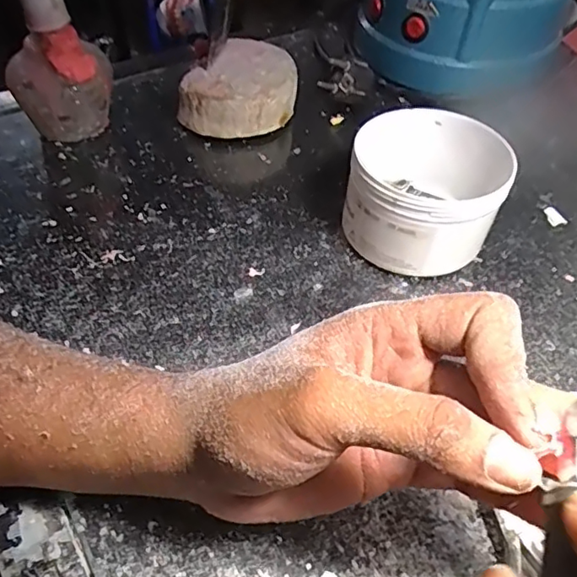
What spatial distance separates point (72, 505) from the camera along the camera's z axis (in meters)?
0.25

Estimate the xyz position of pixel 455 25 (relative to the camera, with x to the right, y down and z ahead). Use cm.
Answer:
(12.8, -20.1, 45.9)

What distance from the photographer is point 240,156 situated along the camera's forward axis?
0.44 metres

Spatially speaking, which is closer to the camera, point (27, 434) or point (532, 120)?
point (27, 434)

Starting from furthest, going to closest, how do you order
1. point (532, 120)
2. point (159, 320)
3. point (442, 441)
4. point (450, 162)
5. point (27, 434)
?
point (532, 120) → point (450, 162) → point (159, 320) → point (27, 434) → point (442, 441)

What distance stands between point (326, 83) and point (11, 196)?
260 millimetres

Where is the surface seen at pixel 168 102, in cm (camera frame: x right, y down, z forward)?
(-10.0, -15.3, 46.8)

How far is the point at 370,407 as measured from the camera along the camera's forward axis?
169 millimetres

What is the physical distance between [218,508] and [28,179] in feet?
0.99

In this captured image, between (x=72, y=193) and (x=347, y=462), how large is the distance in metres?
0.29

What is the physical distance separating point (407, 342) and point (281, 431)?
5.9cm

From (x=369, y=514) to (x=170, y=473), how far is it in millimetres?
100

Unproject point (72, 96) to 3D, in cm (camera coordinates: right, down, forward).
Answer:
(-15.7, -13.9, 40.6)

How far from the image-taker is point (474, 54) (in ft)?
1.56

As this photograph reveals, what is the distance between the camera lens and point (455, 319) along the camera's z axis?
19.5cm

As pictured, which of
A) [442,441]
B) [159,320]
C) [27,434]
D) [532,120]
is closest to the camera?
[442,441]

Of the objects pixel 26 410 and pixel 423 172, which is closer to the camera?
pixel 26 410

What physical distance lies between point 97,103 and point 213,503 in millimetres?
326

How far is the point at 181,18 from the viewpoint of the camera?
84.7cm

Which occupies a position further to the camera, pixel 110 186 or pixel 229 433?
pixel 110 186

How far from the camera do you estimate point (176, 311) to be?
327 mm

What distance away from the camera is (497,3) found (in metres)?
0.45

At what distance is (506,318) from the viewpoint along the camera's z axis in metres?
0.19
